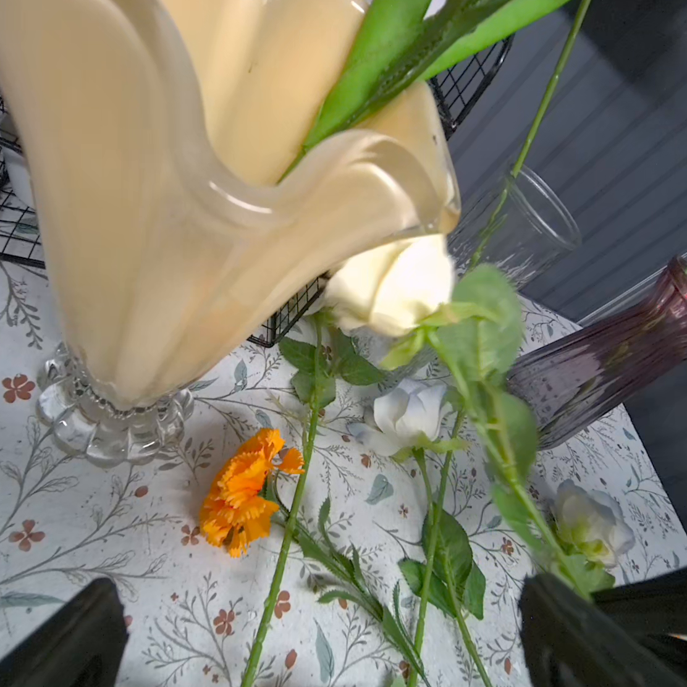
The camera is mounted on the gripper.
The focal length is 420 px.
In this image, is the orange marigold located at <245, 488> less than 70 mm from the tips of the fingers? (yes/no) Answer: no
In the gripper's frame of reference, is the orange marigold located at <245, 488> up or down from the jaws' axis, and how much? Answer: down 85 mm
